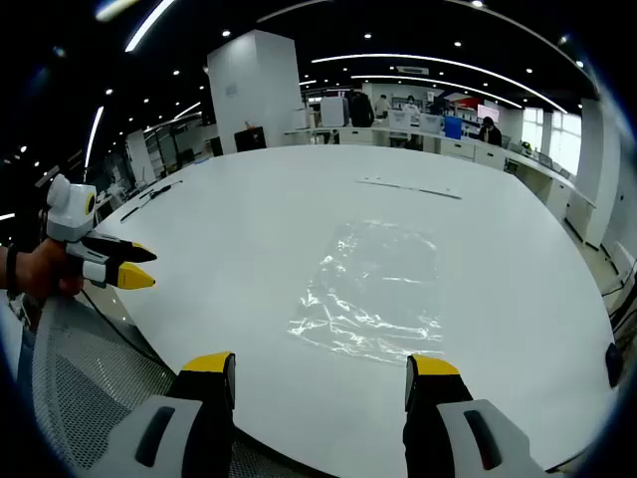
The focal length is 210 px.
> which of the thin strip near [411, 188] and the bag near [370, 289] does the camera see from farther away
the thin strip
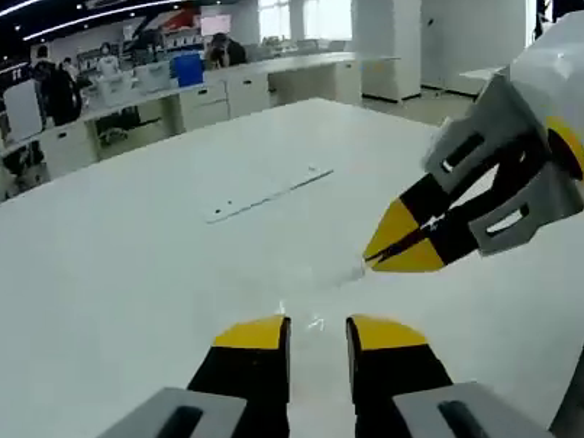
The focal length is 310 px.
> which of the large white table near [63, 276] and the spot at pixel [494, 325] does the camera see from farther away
the large white table near [63, 276]
